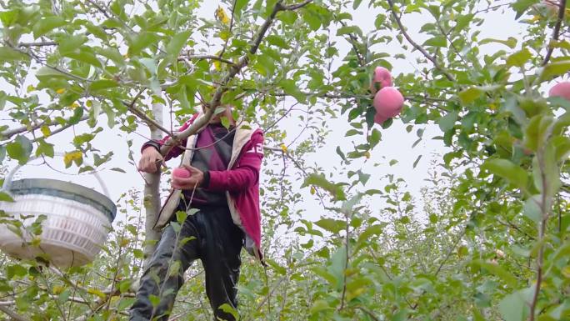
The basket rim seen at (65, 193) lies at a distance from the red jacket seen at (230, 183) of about 2.2 feet.
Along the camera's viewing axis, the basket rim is 9.8 feet out.
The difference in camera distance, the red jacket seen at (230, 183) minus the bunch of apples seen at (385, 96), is 1.7 feet.
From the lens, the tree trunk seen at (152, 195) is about 10.5 feet away.
